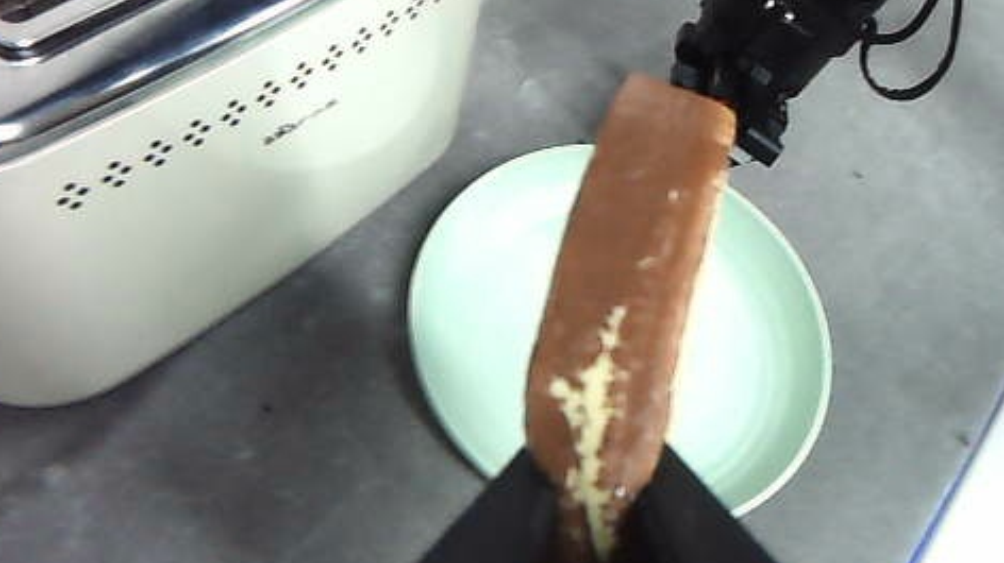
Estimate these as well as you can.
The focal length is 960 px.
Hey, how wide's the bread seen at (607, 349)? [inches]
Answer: 0.6 inches
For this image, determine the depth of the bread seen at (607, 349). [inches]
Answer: 3.8 inches
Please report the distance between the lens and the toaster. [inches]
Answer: 11.1 inches
